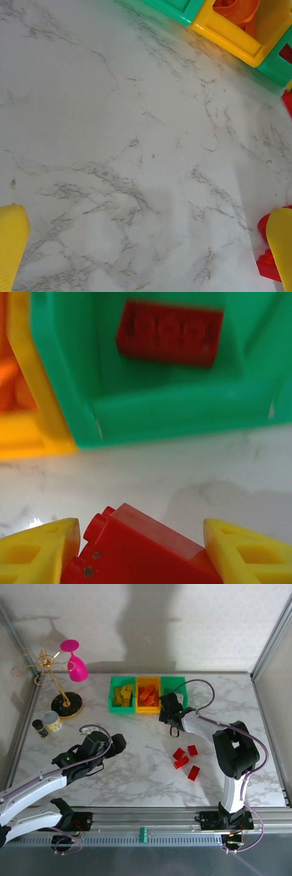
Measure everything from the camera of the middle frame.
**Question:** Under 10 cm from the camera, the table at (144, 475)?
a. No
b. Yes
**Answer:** a

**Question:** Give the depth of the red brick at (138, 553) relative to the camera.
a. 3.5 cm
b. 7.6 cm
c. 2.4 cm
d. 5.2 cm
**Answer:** b

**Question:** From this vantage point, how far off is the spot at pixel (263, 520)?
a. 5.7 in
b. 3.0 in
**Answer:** a

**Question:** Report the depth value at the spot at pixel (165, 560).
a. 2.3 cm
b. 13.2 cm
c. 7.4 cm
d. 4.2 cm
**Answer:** c

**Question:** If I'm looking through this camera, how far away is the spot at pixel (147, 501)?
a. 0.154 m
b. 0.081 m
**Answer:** a

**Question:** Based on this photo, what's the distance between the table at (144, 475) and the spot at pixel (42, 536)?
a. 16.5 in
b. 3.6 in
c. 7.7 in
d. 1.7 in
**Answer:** b

